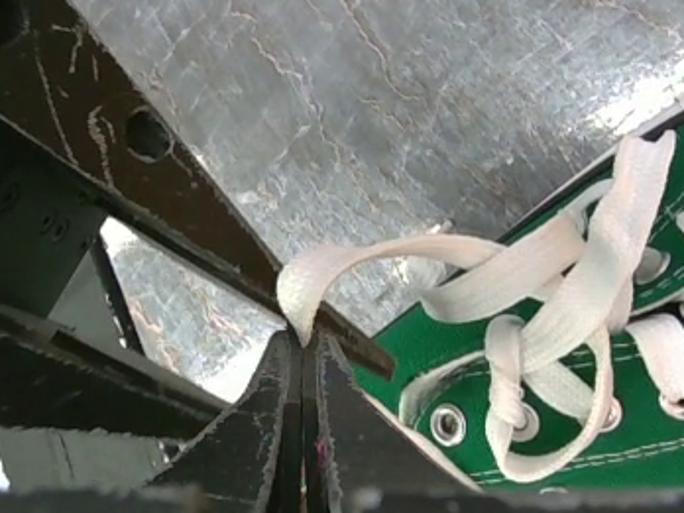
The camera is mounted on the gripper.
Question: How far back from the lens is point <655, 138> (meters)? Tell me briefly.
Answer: Seen from the camera, point <655, 138> lies at a depth of 0.189 m.

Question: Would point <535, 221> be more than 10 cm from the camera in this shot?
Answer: yes

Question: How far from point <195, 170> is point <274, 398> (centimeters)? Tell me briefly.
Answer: The real-world distance between point <274, 398> and point <195, 170> is approximately 4.8 cm.

